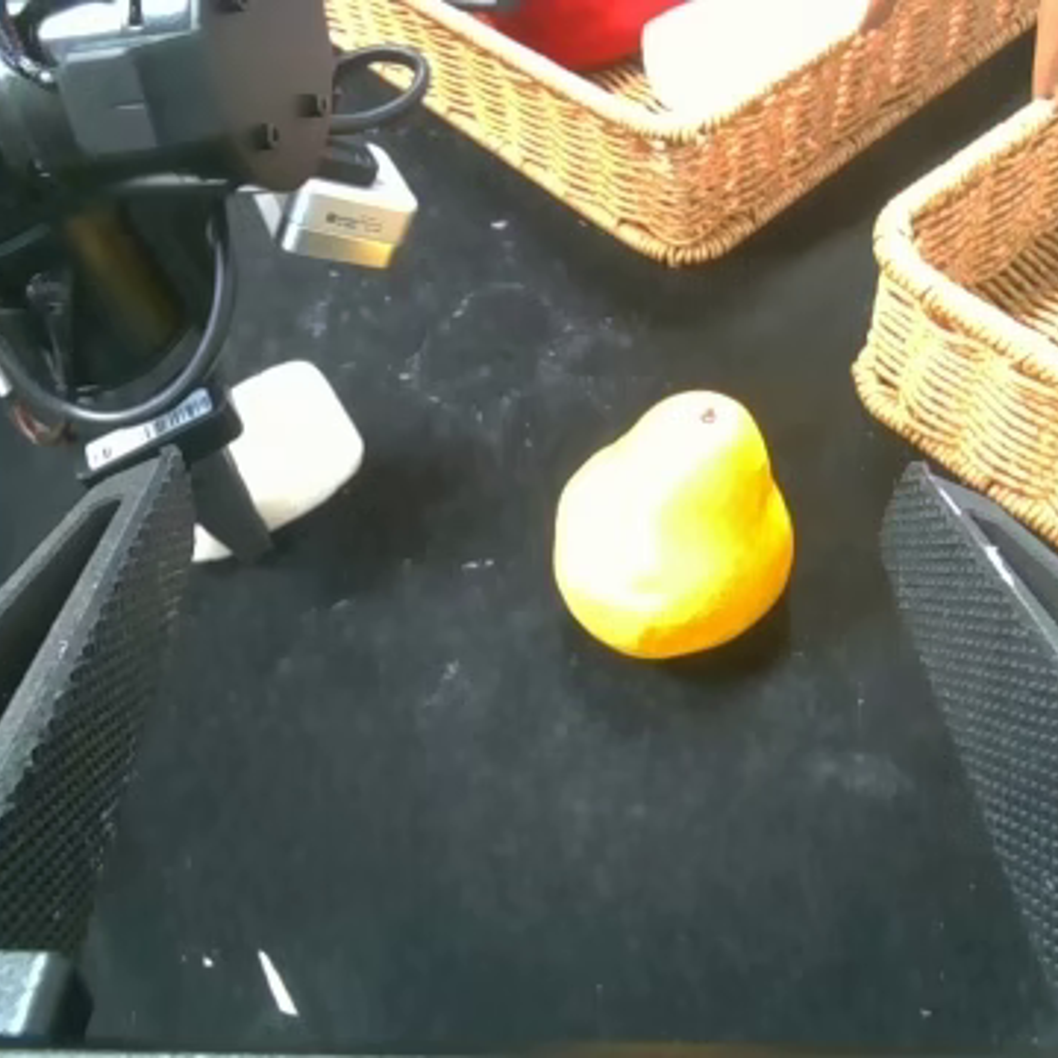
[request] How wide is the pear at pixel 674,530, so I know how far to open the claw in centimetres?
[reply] ~7.0 cm
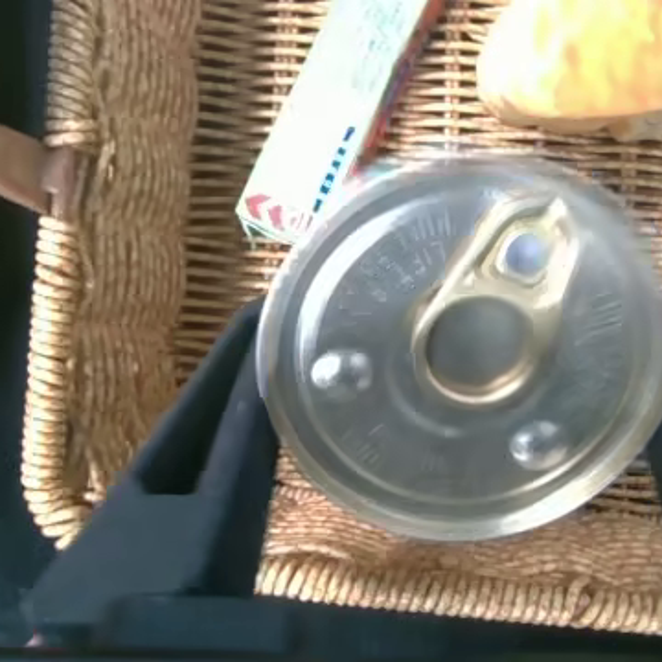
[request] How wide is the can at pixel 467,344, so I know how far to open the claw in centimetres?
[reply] ~6.5 cm
